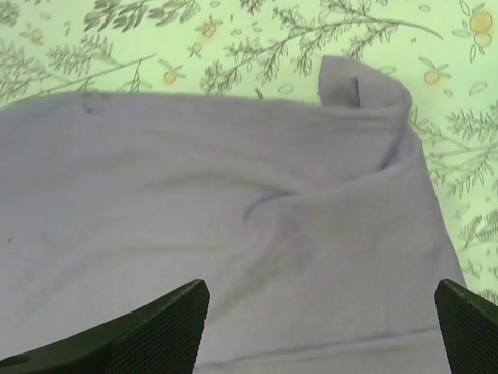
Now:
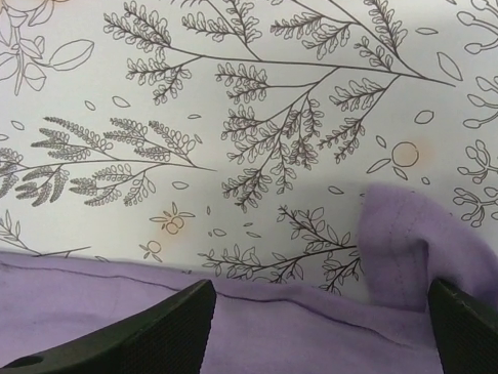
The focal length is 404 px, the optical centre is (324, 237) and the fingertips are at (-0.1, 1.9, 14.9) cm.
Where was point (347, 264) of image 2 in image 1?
[313, 40]
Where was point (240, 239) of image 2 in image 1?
[249, 33]
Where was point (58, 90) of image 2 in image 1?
out of view
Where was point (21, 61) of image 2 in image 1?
out of view
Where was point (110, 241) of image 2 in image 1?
[169, 48]
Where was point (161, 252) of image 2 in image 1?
[200, 51]
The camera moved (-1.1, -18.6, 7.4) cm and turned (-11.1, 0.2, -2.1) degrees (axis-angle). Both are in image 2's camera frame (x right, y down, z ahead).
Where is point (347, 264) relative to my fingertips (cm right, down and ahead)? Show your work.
Same point in image 1: (313, 40)
Lens distortion: small
Without the rotation = (313, 40) rotated by (11.1, -0.2, 2.1) degrees = (320, -69)
Shift in y = -69 − 264 = -333 px
Pixels from centre = -69 − 237 = -306 px
Depth = (focal length × move down − pixels from centre × move ahead) ÷ shift = (404 × (-18.6) − (-306) × 7.4) ÷ (-333) = (-7514.4 − (-2264.4)) ÷ (-333) = -5250 ÷ (-333) = 15.8 cm
Right of the camera = (x − centre x) × depth ÷ focal length = (347 − 324) × 15.8 ÷ 404 = 0.9 cm
Down from the camera = (y − centre y) × depth ÷ focal length = (264 − 237) × 15.8 ÷ 404 = 1.1 cm
Offset = (right, down, depth) − fingertips = (0.9, 1.1, 15.8) − (-0.1, 1.9, 14.9) = (1.0, -0.8, 0.9) cm
If I closed now, would that point be between the fingertips? maybe
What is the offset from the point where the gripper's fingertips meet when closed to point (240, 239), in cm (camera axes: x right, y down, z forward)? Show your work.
Same point in image 1: (249, 33)
Lens distortion: small
Without the rotation = (249, 33) rotated by (11.1, -0.2, 2.1) degrees = (248, -81)
Shift in y = -81 − 239 = -320 px
Pixels from centre = -81 − 237 = -318 px
Depth = (focal length × move down − pixels from centre × move ahead) ÷ shift = (404 × (-18.6) − (-318) × 7.4) ÷ (-320) = (-7514.4 − (-2353.2)) ÷ (-320) = -5161.2 ÷ (-320) = 16.1 cm
Right of the camera = (x − centre x) × depth ÷ focal length = (240 − 324) × 16.1 ÷ 404 = -3.3 cm
Down from the camera = (y − centre y) × depth ÷ focal length = (239 − 237) × 16.1 ÷ 404 = 0.1 cm
Offset = (right, down, depth) − fingertips = (-3.3, 0.1, 16.1) − (-0.1, 1.9, 14.9) = (-3.2, -1.8, 1.2) cm
If I closed now, would that point be between the fingertips? no
